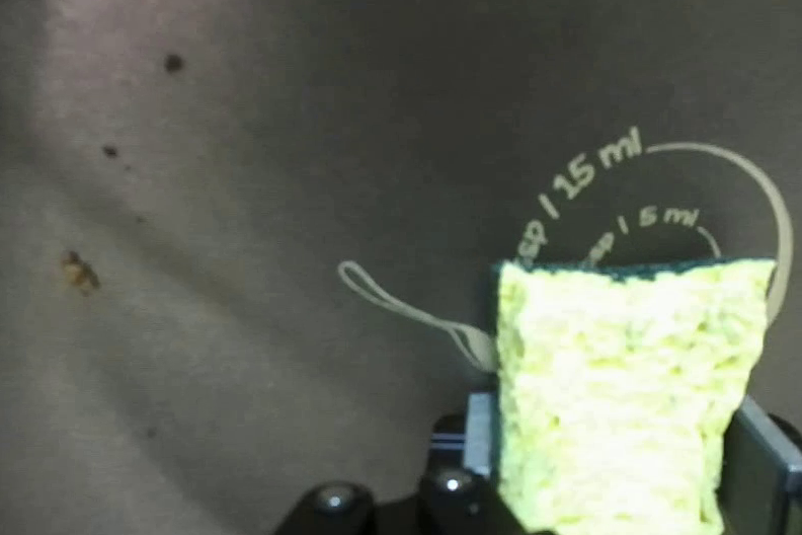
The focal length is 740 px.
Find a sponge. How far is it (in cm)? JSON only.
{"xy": [631, 364], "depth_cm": 14.2}
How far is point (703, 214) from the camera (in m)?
0.149
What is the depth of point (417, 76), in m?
0.130
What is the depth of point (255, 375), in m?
0.159
